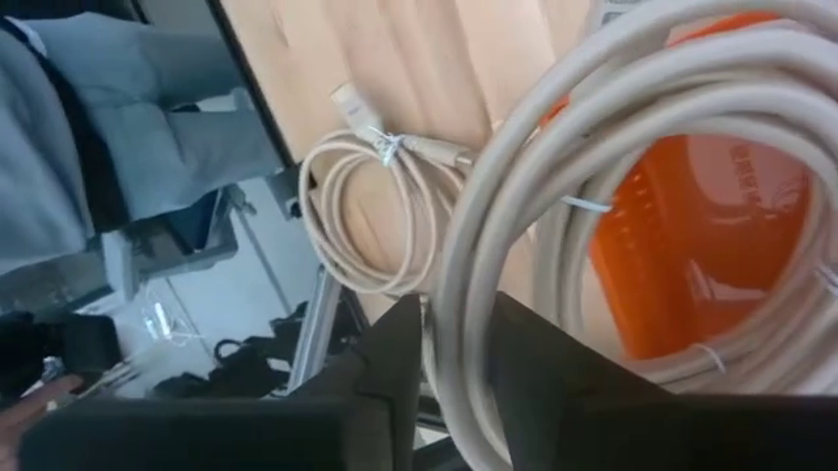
I need the distance between the fingertips and the held coil @ (629,144). Measure in inches. No need to be exact. Tell me briefly.
Distance from the fingertips to the held coil @ (629,144): 2 in.
